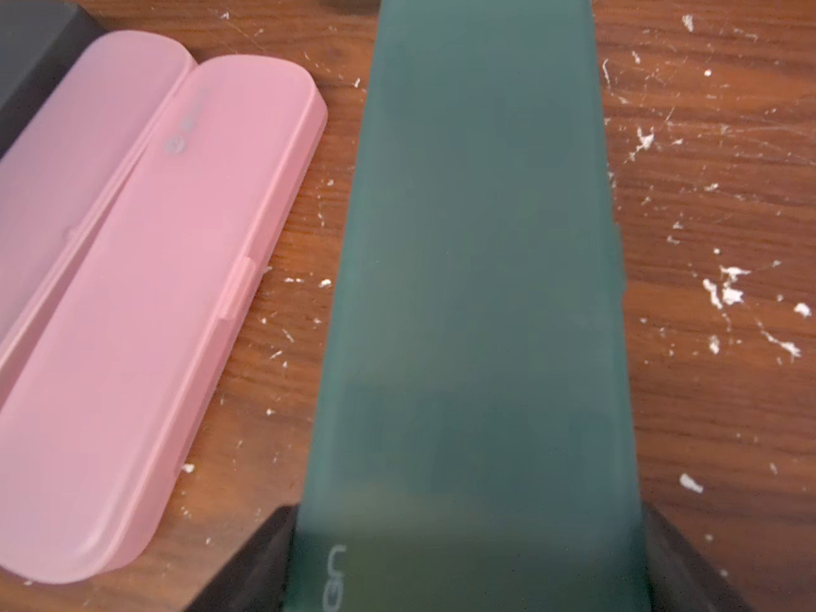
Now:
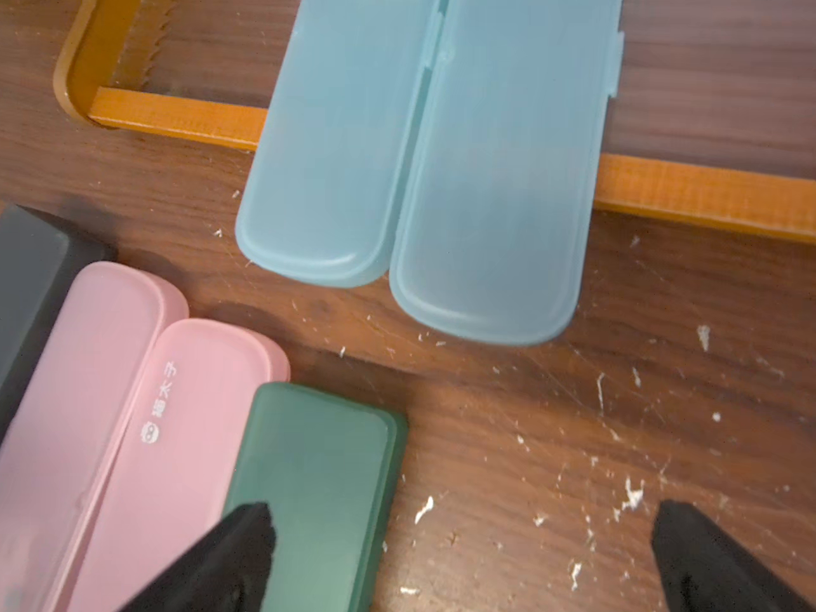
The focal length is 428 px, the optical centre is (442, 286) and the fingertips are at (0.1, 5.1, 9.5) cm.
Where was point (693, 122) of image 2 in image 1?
out of view
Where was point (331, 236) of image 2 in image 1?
out of view
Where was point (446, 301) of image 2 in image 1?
out of view
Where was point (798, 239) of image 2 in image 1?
out of view
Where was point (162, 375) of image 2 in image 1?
[194, 97]
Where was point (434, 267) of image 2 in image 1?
out of view
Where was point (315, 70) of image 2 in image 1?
out of view
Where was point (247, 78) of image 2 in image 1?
out of view
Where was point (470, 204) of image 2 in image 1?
out of view
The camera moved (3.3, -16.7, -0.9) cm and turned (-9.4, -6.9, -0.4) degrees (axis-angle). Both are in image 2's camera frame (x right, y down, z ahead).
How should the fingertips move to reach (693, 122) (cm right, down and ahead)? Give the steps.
Match in image 1: out of view, so can't triangulate
Depth by eye ≈ 18.6 cm
Right of the camera ≈ 10.9 cm
Down from the camera ≈ -6.7 cm
From the fingertips = (right, down, depth) - fingertips = (10.9, -6.7, 18.6) - (0.1, 5.1, 9.5) = (10.8, -11.8, 9.1) cm
Would closing now pinch that exact spot? no
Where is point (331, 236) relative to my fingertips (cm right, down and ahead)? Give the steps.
Match in image 1: out of view, so can't triangulate
Depth by eye ≈ 18.5 cm
Right of the camera ≈ -4.8 cm
Down from the camera ≈ -2.0 cm
From the fingertips = (right, down, depth) - fingertips = (-4.8, -2.0, 18.5) - (0.1, 5.1, 9.5) = (-4.9, -7.1, 9.0) cm
Would closing now pinch that exact spot? no
